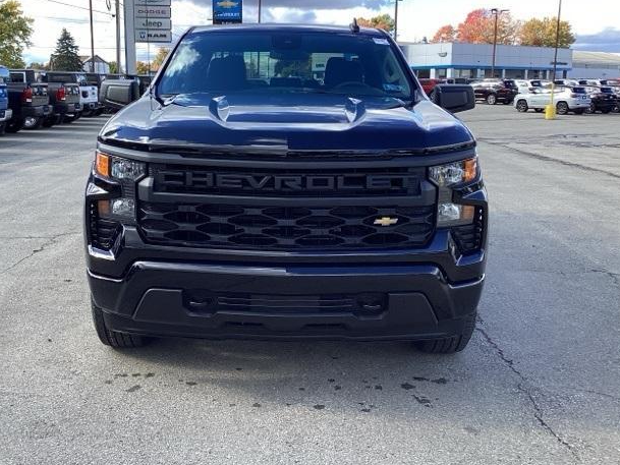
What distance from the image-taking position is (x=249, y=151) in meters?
3.08

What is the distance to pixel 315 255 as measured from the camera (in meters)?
3.14

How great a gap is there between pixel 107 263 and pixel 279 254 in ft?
2.75

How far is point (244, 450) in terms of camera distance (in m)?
2.98

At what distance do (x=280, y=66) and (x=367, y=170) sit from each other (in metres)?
1.79

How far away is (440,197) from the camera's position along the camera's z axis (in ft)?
10.6

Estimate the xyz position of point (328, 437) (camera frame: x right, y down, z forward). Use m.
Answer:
(0.08, 0.91, 3.12)

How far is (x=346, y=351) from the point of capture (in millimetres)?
4072

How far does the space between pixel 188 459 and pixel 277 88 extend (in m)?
2.45

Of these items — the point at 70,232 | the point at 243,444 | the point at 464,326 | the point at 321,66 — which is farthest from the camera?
the point at 70,232

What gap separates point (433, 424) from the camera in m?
3.26

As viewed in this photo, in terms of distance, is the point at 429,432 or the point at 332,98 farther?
the point at 332,98

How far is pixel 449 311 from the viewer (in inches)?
131

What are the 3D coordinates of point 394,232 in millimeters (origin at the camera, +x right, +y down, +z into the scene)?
(391, -1, 3214)

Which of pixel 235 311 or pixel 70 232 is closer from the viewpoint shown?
pixel 235 311

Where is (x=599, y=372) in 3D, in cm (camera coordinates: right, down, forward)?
(158, 77, 389)

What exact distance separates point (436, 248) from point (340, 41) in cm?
227

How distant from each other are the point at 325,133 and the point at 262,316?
0.89 meters

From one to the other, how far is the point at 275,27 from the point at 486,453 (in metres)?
3.34

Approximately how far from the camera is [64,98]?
2196cm

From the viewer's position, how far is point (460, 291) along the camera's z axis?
3330 mm

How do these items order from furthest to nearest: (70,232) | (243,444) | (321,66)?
1. (70,232)
2. (321,66)
3. (243,444)

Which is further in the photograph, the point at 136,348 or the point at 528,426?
the point at 136,348
